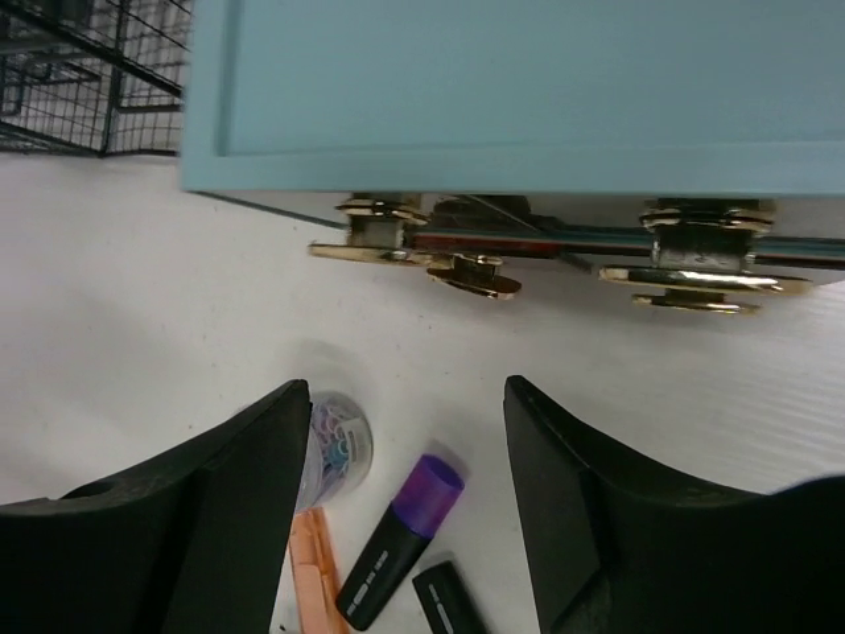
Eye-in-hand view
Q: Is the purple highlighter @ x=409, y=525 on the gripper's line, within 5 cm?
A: Nope
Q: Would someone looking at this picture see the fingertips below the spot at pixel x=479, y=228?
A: Yep
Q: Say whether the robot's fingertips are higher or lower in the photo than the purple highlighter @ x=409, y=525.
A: Higher
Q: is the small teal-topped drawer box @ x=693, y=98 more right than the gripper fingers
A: Yep
